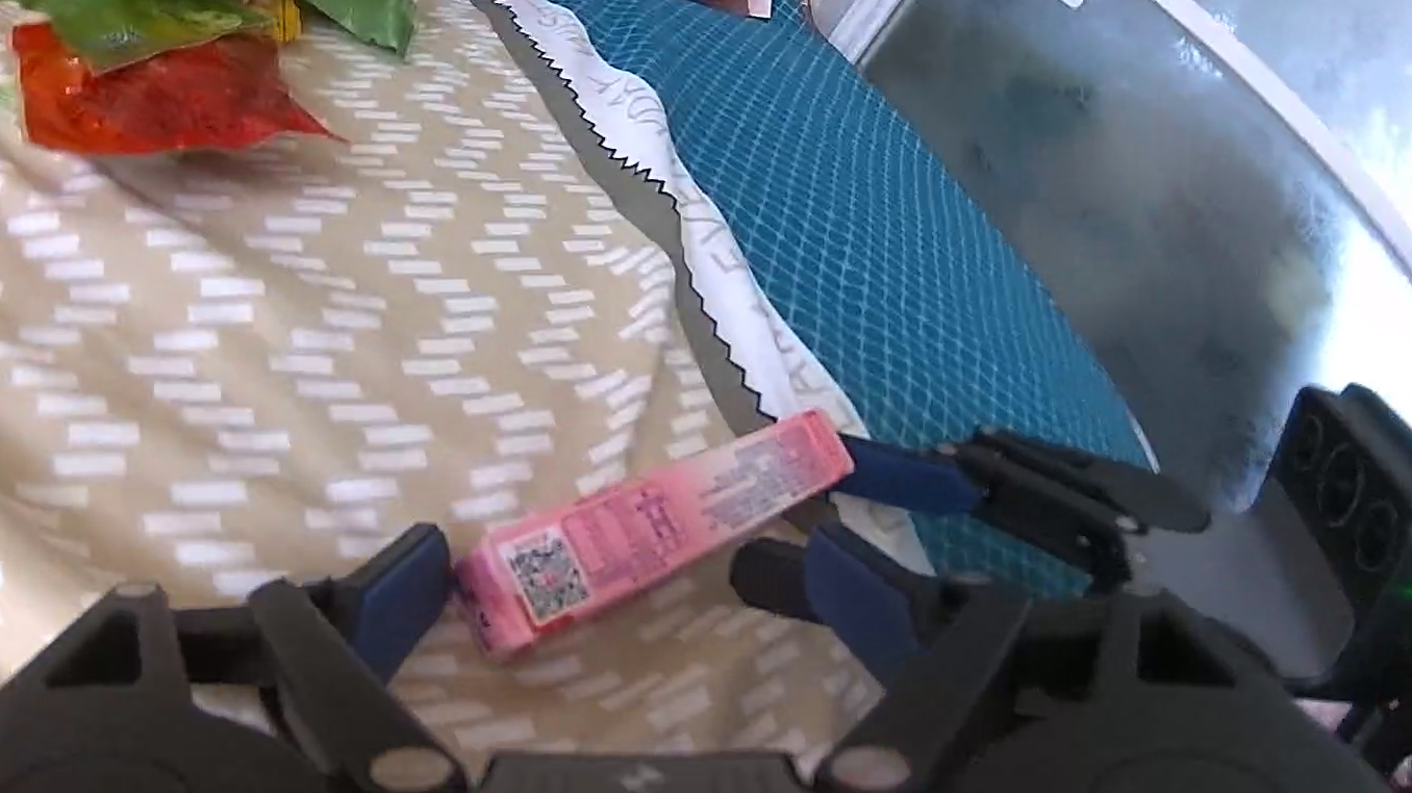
Where in the image do you see the beige patterned bedspread, and how far from the camera (in centimetres)?
Answer:
(226, 309), 16.5 centimeters
How far away does the long pink snack box sit from the point where this was shot?
Answer:
It's 16.2 centimeters away.
